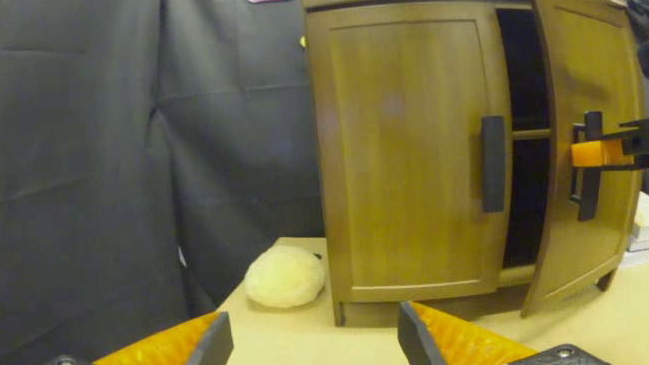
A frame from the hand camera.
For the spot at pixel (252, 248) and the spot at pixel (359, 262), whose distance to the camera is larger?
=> It's the spot at pixel (252, 248).
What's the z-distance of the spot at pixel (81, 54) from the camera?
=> Depth: 24.5 inches.
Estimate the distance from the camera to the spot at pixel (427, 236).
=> It's 16.4 inches away.
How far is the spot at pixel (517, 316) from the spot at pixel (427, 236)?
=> Estimated: 10.1 inches.
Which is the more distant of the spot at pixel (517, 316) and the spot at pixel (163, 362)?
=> The spot at pixel (517, 316), I'd say.
